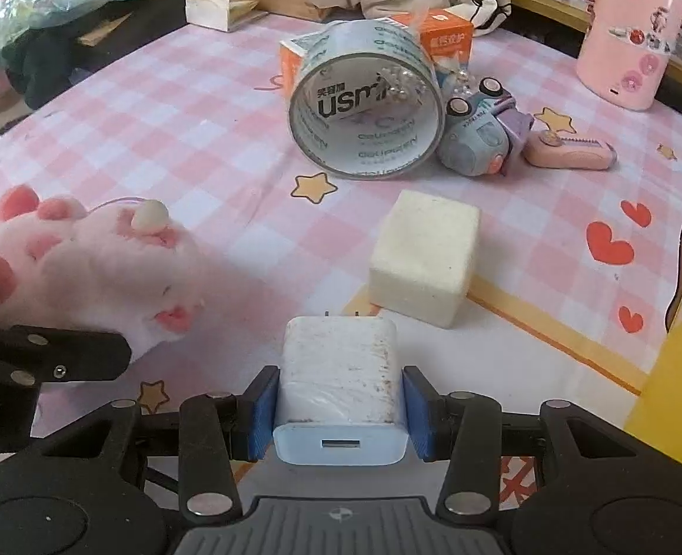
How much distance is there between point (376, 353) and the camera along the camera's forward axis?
13.9 centimetres

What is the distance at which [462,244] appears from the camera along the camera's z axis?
0.189 meters

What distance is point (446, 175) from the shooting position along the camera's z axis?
0.853ft

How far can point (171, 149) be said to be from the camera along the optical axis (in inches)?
10.98

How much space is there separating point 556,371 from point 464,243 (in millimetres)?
75

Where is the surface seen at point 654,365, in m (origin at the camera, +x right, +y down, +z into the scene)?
(0.161, 0.046, 0.182)

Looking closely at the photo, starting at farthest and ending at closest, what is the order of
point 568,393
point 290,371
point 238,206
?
1. point 238,206
2. point 568,393
3. point 290,371

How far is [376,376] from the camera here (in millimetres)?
133

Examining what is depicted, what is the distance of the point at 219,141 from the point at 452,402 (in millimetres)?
246

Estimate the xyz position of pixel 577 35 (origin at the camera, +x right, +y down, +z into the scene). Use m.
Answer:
(0.281, -0.284, 0.408)

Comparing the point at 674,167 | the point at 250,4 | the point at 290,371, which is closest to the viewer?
the point at 290,371

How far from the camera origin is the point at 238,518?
0.054 m

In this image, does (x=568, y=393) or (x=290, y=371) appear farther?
(x=568, y=393)

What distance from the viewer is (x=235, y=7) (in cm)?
38.7

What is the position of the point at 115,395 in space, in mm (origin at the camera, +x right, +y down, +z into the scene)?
(-103, 54, 177)

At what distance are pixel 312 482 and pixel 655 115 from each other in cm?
42.9

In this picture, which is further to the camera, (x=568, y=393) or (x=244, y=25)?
(x=244, y=25)

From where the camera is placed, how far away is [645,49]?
275 millimetres

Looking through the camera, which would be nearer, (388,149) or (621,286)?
(621,286)

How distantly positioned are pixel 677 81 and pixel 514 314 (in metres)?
0.402

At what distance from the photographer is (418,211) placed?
0.201m

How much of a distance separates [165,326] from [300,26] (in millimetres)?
364

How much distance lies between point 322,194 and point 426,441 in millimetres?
178
